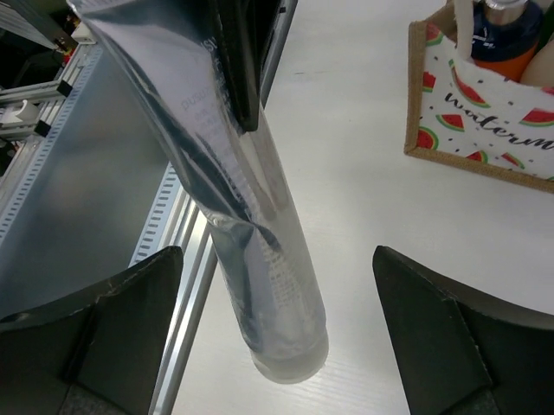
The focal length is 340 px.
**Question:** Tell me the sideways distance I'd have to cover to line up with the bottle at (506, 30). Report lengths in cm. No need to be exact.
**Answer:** Right 17 cm.

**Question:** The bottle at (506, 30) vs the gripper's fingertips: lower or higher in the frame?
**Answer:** Higher.

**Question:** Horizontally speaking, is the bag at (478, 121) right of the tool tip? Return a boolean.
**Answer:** True

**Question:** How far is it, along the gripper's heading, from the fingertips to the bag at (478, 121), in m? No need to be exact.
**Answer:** 0.17 m.

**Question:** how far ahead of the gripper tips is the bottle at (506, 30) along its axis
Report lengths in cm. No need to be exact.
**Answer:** 17 cm.

